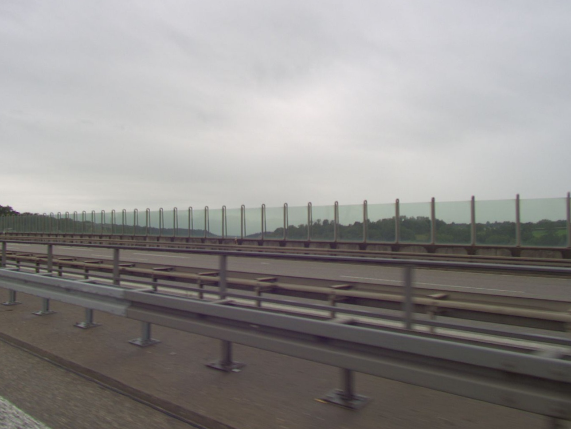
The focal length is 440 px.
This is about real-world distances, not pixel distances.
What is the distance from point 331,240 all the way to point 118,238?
24.2 m

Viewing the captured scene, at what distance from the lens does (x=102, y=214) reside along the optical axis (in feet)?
148

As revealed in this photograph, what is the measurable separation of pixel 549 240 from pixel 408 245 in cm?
650

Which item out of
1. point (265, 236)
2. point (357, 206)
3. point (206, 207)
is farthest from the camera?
point (206, 207)

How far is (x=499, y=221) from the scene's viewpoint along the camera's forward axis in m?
22.9

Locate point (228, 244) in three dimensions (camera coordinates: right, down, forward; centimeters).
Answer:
(-439, 219, 3347)

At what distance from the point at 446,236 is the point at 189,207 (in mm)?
20844

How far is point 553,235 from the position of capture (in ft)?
70.8

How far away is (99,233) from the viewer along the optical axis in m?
45.2

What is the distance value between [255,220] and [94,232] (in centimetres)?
2319

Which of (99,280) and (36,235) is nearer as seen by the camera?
(99,280)

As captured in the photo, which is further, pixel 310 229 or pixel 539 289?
pixel 310 229

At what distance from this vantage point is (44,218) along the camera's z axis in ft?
174

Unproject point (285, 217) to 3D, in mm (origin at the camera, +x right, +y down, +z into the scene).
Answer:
(-23, 199, 30885)

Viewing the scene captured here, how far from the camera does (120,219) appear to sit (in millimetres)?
42521

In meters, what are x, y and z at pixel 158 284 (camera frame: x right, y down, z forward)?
(-3.62, 1.92, 12.26)

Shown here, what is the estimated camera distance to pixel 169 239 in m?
37.9

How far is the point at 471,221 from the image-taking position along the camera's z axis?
929 inches

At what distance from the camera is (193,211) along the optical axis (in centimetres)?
3608

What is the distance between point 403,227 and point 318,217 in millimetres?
5648

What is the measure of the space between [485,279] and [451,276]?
5.70 ft

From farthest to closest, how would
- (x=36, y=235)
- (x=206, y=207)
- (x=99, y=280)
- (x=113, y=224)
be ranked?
(x=36, y=235) > (x=113, y=224) > (x=206, y=207) > (x=99, y=280)

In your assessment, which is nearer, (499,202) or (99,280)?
(99,280)
